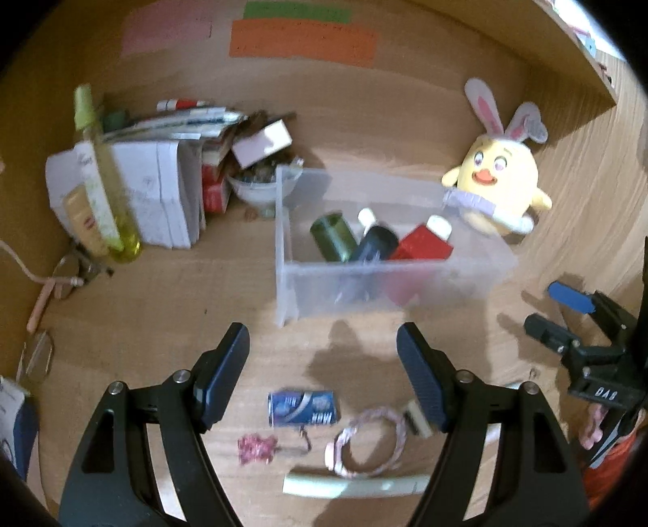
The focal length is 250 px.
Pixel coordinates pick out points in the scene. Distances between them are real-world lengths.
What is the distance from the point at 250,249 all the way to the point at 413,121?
328mm

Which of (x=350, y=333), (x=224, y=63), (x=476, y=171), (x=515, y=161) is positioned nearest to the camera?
(x=350, y=333)

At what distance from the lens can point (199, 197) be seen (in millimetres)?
266

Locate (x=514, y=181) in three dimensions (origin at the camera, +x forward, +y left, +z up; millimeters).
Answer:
(285, -294, 125)

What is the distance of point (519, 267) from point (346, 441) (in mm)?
394

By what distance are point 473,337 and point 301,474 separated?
0.719 feet

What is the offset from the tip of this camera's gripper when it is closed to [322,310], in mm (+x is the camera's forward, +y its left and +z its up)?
(88, 1, -8)

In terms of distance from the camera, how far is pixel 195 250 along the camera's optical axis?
0.885ft

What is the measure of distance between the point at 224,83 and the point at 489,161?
1.365 ft

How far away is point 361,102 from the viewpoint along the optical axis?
32.0cm

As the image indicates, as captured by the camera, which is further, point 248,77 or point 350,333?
point 248,77

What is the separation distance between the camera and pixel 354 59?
26.9 centimetres

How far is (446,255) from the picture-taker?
0.918ft

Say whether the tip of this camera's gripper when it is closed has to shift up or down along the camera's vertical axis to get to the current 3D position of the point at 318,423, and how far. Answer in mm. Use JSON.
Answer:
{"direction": "down", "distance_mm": 82}

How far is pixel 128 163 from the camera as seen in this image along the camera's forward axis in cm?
18.3

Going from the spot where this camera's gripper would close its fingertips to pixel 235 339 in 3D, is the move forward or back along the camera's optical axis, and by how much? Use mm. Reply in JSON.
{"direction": "back", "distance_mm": 36}

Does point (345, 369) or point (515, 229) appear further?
point (515, 229)

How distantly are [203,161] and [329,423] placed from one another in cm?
29.3

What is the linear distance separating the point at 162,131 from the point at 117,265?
17.0 centimetres

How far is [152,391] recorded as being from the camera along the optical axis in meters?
0.062

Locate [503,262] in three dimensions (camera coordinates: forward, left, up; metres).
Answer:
(0.211, -0.187, 0.000)

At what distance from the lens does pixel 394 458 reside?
0.140 metres

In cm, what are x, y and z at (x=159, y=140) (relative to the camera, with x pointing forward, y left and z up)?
(18.0, 15.9, 11.7)

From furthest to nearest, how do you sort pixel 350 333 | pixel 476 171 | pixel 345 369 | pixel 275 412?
pixel 476 171 → pixel 350 333 → pixel 345 369 → pixel 275 412

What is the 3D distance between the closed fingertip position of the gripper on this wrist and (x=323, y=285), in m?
0.058

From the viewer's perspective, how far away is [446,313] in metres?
0.251

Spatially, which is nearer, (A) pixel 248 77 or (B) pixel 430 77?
(A) pixel 248 77
